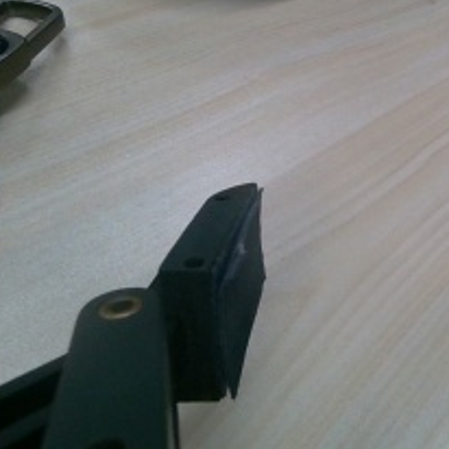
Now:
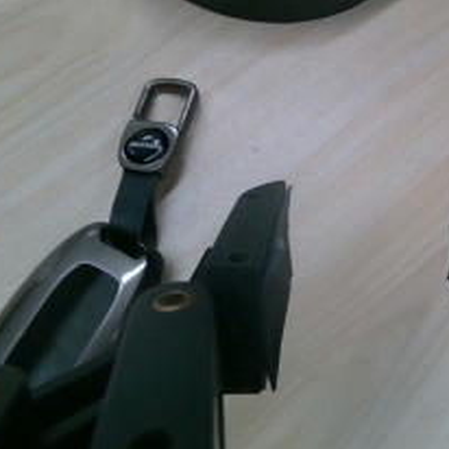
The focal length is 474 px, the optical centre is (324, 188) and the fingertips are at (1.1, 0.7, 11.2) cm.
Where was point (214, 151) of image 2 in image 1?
[72, 84]
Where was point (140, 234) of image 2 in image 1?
out of view
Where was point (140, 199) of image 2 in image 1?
out of view
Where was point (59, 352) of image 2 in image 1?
out of view
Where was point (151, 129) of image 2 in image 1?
out of view
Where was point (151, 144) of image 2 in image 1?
out of view
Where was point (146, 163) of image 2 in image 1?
out of view
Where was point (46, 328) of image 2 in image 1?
out of view
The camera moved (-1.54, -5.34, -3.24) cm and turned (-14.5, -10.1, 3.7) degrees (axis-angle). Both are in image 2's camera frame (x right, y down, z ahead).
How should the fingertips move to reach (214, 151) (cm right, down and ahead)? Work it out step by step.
Match in image 1: (72, 84)
Lens distortion: small
Corrected for the turn = (72, 84) rotated by (14.5, 10.1, -3.7) degrees = (145, -24)
Parallax in y = -24 - 151 = -175 px
Pixels from centre = -24 - 188 = -212 px
Depth = (focal length · move down - pixels from centre · move ahead) / parallax = (474 · (-5.34) - (-212) · (-3.24)) / (-175) = (-2531.16 - 686.88) / (-175) = -3218.04 / (-175) = 18.4 cm
Right of the camera = (x - centre x) · depth / focal length = (214 - 324) · 18.4 / 474 = -4.3 cm
Down from the camera = (y - centre y) · depth / focal length = (151 - 188) · 18.4 / 474 = -1.4 cm
Offset = (right, down, depth) - fingertips = (-4.3, -1.4, 18.4) - (1.1, 0.7, 11.2) = (-5.4, -2.1, 7.2) cm
Would closing now pinch that exact spot? no
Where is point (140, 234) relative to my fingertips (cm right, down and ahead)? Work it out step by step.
Match in image 1: out of view, so can't triangulate
Estimated depth ≈ 15.7 cm
Right of the camera = (x - centre x) · depth / focal length = (140 - 324) · 15.7 / 474 = -6.1 cm
Down from the camera = (y - centre y) · depth / focal length = (234 - 188) · 15.7 / 474 = 1.5 cm
Offset = (right, down, depth) - fingertips = (-6.1, 1.5, 15.7) - (1.1, 0.7, 11.2) = (-7.2, 0.8, 4.5) cm
Would closing now pinch that exact spot? no
